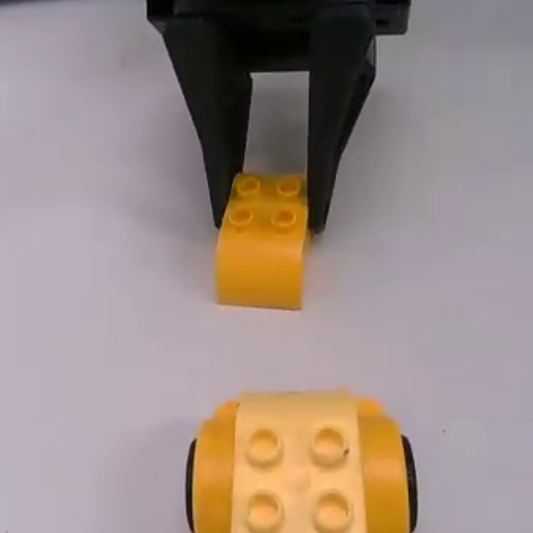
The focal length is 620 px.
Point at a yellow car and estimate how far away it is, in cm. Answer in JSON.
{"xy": [298, 497], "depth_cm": 14.5}
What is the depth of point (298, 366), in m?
0.212
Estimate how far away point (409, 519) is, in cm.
15.9
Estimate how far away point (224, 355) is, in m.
0.218
